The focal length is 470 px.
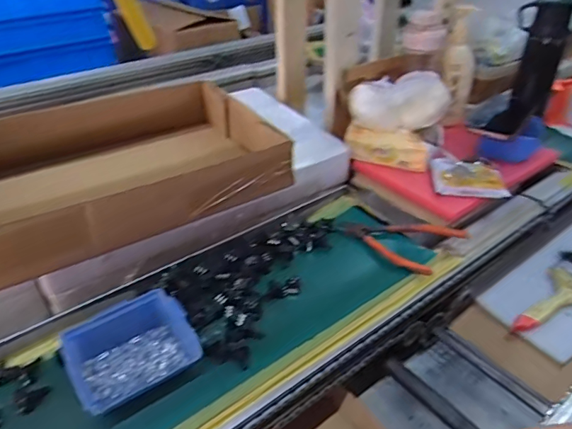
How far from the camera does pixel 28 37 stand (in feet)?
5.738

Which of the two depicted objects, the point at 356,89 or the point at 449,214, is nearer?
the point at 449,214

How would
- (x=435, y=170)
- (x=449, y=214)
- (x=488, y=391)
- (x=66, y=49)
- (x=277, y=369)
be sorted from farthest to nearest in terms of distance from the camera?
1. (x=66, y=49)
2. (x=435, y=170)
3. (x=449, y=214)
4. (x=488, y=391)
5. (x=277, y=369)

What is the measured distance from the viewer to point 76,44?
5.956ft

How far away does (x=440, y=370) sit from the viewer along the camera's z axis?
1.909ft

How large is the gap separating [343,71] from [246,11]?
6.944 feet

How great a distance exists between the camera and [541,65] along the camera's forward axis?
30.72 inches

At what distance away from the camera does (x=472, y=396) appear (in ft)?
1.828

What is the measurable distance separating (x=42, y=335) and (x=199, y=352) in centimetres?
16.7

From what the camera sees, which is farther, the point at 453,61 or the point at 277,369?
the point at 453,61

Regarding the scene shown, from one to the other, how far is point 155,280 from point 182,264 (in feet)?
0.118

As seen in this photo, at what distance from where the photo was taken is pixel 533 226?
664 millimetres

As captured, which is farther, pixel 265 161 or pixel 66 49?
pixel 66 49

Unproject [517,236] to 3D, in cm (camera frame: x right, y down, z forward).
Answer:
(32.5, 3.0, 64.2)

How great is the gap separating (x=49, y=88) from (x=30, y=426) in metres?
1.086

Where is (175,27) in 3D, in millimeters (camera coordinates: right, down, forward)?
(-460, -785, 1984)

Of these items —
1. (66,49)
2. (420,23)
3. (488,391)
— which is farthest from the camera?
(66,49)

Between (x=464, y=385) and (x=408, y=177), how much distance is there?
0.989 ft

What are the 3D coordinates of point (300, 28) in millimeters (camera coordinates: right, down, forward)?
(25, -319, 803)

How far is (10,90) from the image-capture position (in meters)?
1.243

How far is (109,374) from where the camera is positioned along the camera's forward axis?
45.5 centimetres

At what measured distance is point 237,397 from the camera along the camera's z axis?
430 mm

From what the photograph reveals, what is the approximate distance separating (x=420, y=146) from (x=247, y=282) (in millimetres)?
340
